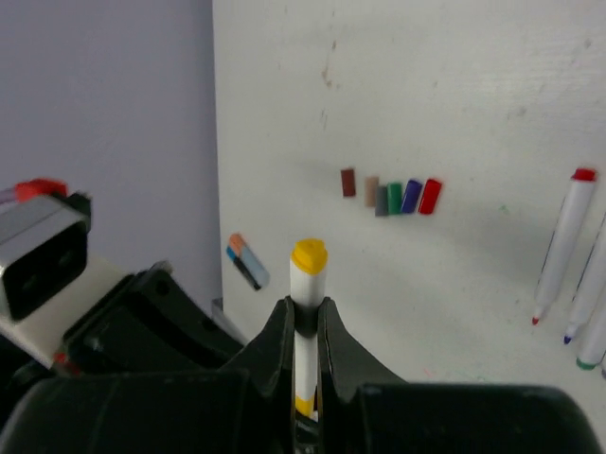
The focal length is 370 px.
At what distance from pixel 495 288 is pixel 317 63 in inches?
11.49

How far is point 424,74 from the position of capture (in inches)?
11.91

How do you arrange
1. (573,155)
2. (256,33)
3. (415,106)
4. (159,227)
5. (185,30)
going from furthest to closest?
(159,227) → (185,30) → (256,33) → (415,106) → (573,155)

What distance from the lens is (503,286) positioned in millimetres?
280

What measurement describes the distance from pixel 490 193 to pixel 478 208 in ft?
0.049

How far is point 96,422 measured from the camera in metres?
0.035

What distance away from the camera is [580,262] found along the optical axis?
0.233 metres

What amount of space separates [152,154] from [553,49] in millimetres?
598

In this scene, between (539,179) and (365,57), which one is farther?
(365,57)

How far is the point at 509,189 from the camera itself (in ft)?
0.866

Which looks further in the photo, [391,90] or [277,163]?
[277,163]

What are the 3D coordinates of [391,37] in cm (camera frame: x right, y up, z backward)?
(7.1, 17.1, -32.2)

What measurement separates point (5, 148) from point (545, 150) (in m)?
0.656

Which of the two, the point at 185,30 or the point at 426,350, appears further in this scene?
the point at 185,30

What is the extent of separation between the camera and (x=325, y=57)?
39.5 cm

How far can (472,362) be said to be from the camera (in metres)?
0.314

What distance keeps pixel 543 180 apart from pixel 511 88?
0.066 m

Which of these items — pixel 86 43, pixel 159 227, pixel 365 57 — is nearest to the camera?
pixel 365 57

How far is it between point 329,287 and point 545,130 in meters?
0.292

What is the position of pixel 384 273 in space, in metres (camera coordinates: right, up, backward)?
(0.076, -0.042, -0.380)

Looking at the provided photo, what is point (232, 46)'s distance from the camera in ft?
1.828

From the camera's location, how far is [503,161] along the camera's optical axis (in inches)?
10.40

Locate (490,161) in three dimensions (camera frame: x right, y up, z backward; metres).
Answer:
(0.132, 0.053, -0.271)
